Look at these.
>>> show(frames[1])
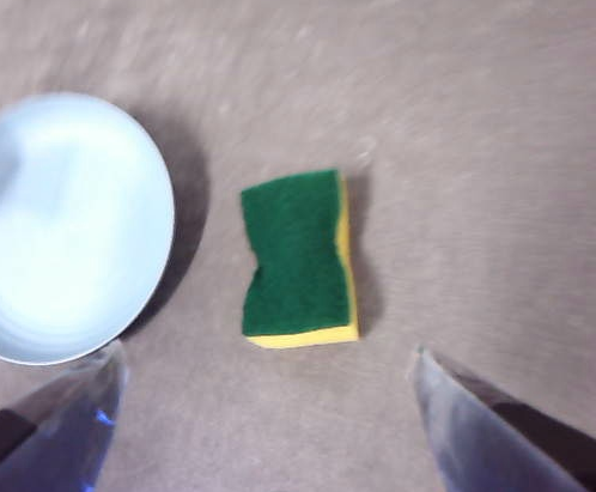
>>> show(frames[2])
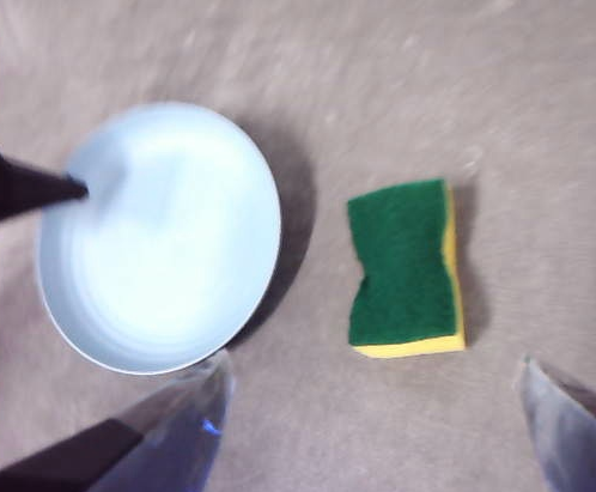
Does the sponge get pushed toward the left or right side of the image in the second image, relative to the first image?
Right
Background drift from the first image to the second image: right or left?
Right
